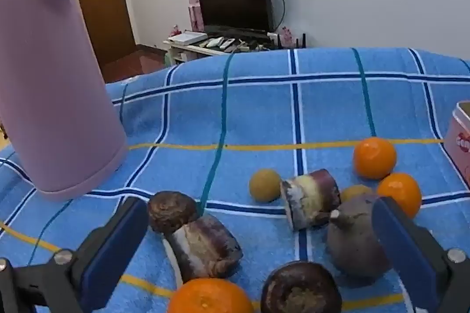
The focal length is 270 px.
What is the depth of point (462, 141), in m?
0.196
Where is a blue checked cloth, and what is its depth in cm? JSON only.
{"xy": [202, 124], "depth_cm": 29.8}
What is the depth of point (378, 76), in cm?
28.1
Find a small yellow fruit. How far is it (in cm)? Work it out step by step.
Position in the image: (265, 182)
Edge pixels: (265, 169), (265, 202)
Size in the image = 202 - 169 = 33 px
Physical size ≈ 2.6 cm
Depth = focal length × physical size / size in the image = 270 × 2.6 / 33 = 21.3 cm
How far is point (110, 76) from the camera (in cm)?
317.8
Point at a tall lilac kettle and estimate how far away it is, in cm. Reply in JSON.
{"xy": [58, 114], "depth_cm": 19.8}
